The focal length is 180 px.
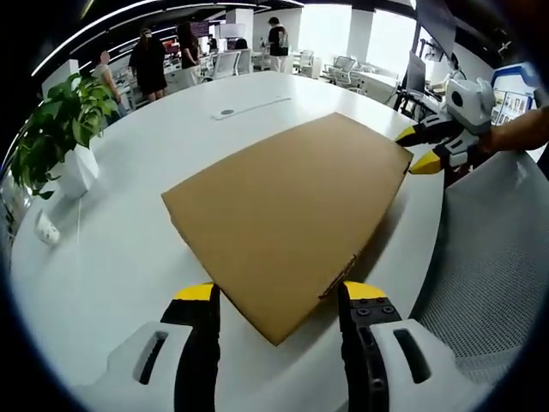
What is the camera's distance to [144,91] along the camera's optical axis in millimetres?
1623

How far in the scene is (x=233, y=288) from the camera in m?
0.099

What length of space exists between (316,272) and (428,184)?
40.3 cm

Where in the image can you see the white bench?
(111,258)

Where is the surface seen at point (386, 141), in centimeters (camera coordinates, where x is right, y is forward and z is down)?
(15.9, 22.8, -9.5)

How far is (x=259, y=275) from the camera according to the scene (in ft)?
0.345

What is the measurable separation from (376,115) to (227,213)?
679 millimetres

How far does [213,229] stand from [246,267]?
0.038 m

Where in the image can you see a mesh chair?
[492, 275]

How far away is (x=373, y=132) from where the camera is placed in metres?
0.241

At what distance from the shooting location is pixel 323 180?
16.2 cm

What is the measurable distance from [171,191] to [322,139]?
176mm

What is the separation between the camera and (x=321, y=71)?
3.850 metres

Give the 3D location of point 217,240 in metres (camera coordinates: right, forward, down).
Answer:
(-0.044, 0.118, 0.025)

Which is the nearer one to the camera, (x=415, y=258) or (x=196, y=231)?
(x=196, y=231)

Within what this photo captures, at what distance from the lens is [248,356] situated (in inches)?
5.35

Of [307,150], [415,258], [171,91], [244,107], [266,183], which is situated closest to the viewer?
[266,183]

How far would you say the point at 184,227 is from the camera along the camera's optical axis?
0.405 feet

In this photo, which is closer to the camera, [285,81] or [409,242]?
[409,242]
